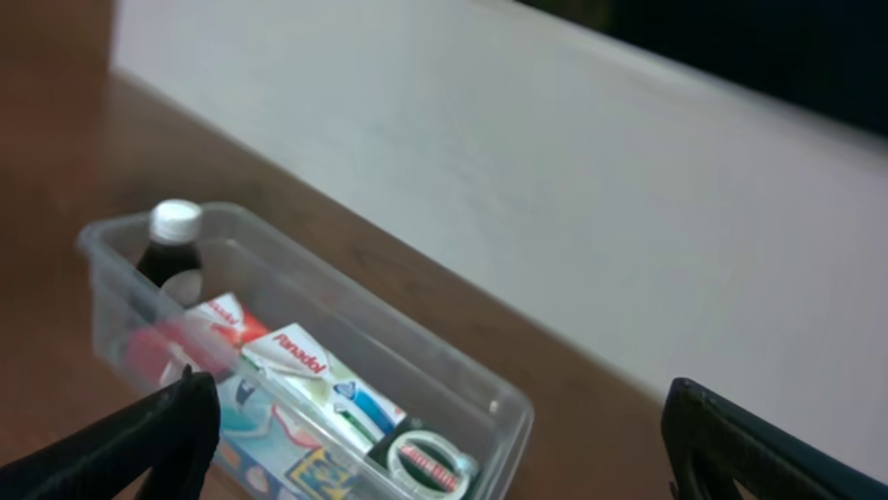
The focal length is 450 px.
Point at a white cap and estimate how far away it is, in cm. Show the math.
Pixel: (176, 214)
Endpoints: (176, 200), (176, 243)
Span in pixels = 243 - 200 = 43 px
Real span ~ 3.3 cm
Distance = focal length * real span / span in pixels = 450 * 3.3 / 43 = 34.5 cm
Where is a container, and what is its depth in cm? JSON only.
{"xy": [285, 284], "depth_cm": 40.0}
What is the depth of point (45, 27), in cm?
77.9
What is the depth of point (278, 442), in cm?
29.6
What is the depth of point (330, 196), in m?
0.76
